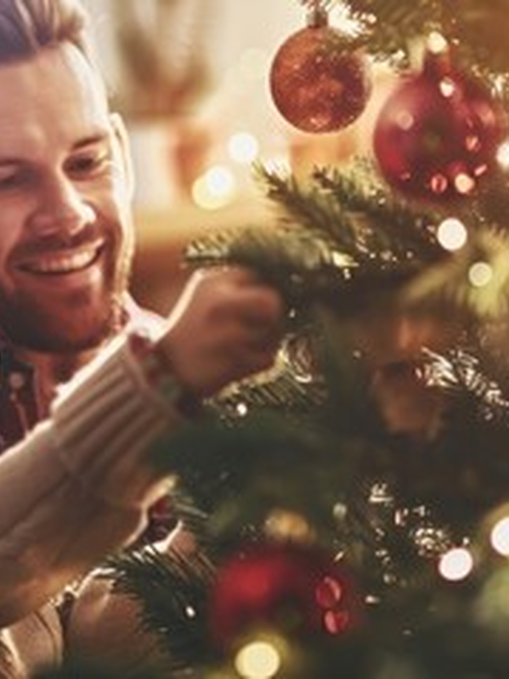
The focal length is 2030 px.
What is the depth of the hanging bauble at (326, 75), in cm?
101.2
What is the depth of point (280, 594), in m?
0.723
